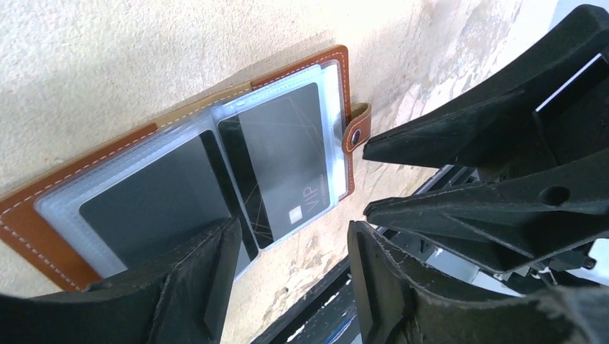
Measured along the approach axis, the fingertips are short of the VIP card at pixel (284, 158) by 3cm.
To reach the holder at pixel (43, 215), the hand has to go left.
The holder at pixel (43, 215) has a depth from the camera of 10cm.
